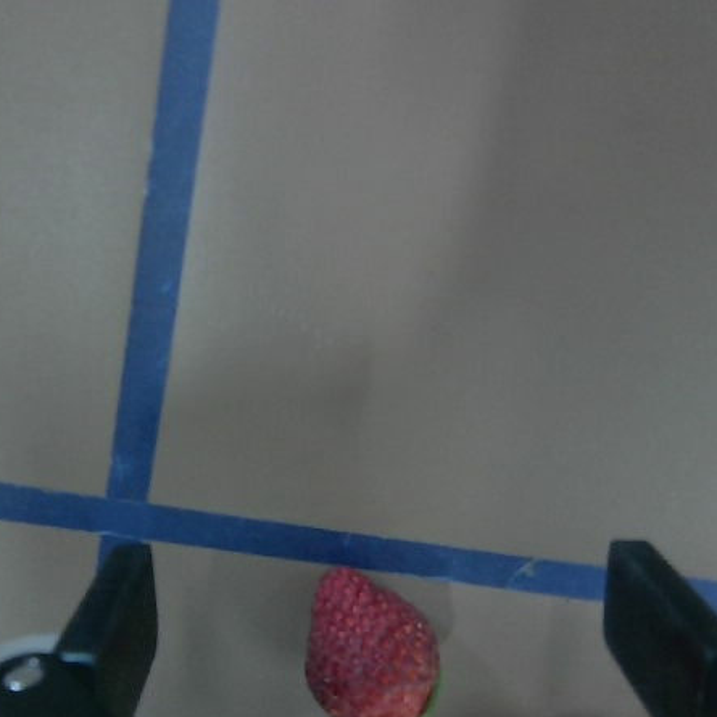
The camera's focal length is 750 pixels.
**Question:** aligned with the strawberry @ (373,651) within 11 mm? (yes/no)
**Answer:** No

